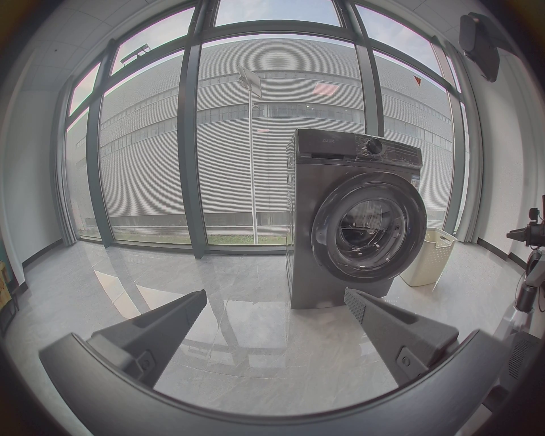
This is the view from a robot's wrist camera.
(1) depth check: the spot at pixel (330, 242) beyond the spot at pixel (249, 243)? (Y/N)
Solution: N
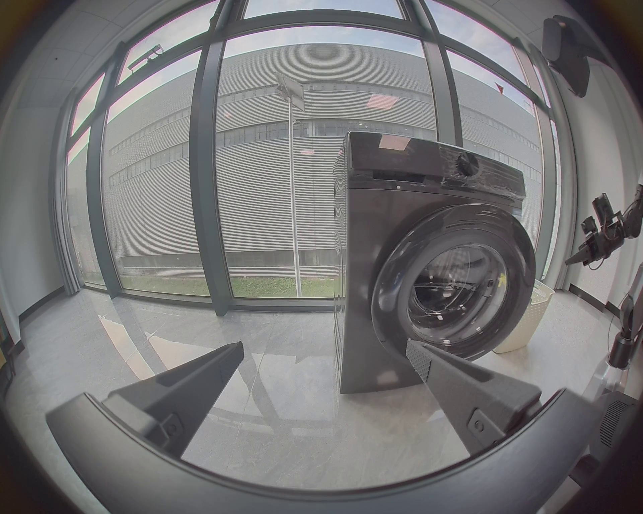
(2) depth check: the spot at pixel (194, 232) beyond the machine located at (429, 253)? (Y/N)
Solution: Y
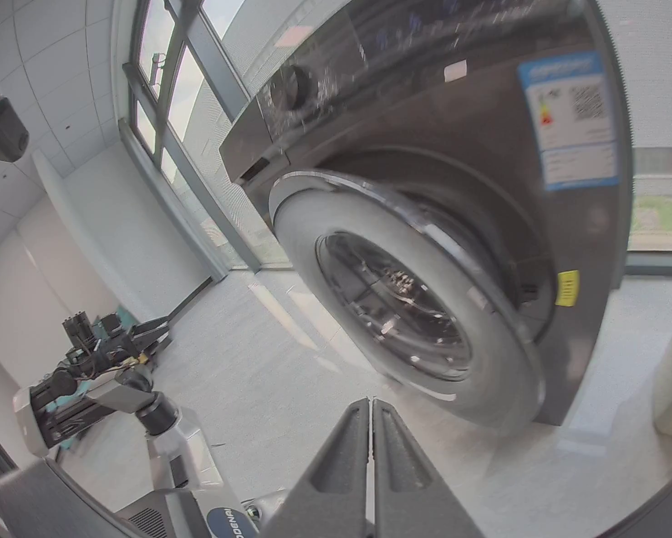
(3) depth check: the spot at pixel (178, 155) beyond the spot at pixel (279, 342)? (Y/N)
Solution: Y
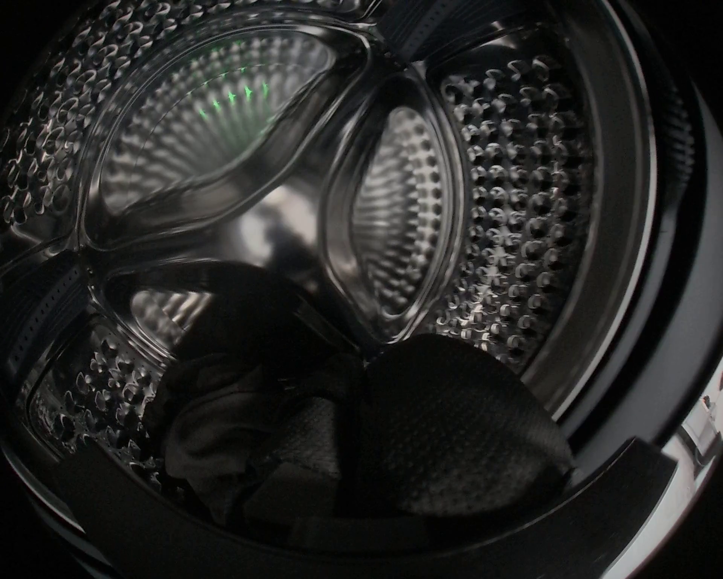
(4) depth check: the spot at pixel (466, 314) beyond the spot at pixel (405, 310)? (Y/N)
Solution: N
